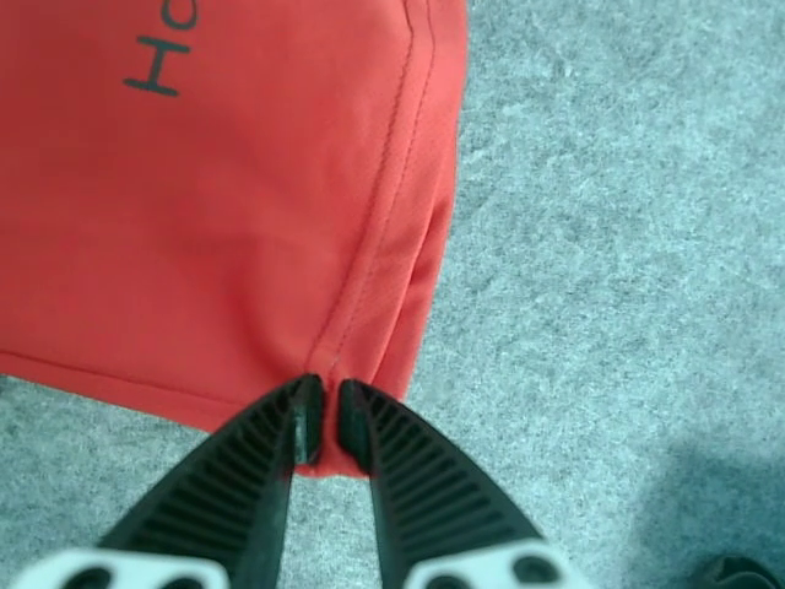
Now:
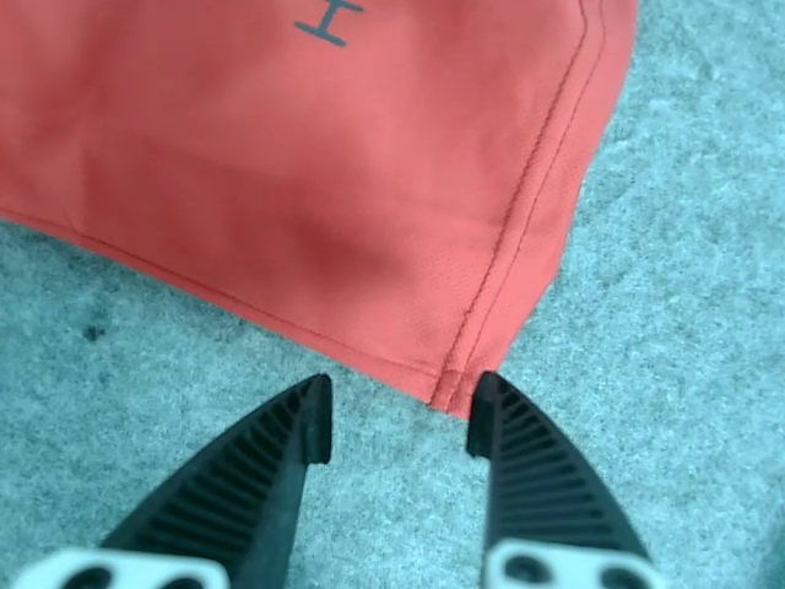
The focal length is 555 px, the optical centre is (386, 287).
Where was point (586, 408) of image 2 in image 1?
[465, 406]
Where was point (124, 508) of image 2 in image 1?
[52, 542]
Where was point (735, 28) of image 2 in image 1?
[587, 18]
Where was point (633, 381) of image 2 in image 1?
[506, 377]
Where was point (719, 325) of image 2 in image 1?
[584, 318]
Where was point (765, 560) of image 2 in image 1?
[637, 518]
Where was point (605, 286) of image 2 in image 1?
[473, 293]
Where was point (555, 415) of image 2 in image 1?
[436, 415]
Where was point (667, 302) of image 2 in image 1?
[534, 302]
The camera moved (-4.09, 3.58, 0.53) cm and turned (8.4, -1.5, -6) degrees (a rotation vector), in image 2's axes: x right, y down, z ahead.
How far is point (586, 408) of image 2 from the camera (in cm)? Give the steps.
In image 1: (465, 406)
Lens distortion: small
With the camera's turn undone = (465, 406) rotated by (-8.4, 1.5, 6) degrees = (466, 504)
Shift in x = 466 - 586 = -120 px
Pixels from centre = 466 - 386 = 80 px
Depth = (focal length * move right - pixels from centre * move ahead) / shift = (555 * (-4.09) - 80 * 0.53) / (-120) = (-2269.95 - 42.4) / (-120) = -2312.35 / (-120) = 19.3 cm
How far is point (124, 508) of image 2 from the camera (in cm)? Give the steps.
In image 1: (52, 542)
Lens distortion: small
With the camera's turn undone = (52, 542) rotated by (-8.4, 1.5, 6) degrees = (16, 603)
Shift in x = 16 - 124 = -108 px
Pixels from centre = 16 - 386 = -370 px
Depth = (focal length * move right - pixels from centre * move ahead) / shift = (555 * (-4.09) - (-370) * 0.53) / (-108) = (-2269.95 - (-196.1)) / (-108) = -2073.85 / (-108) = 19.2 cm
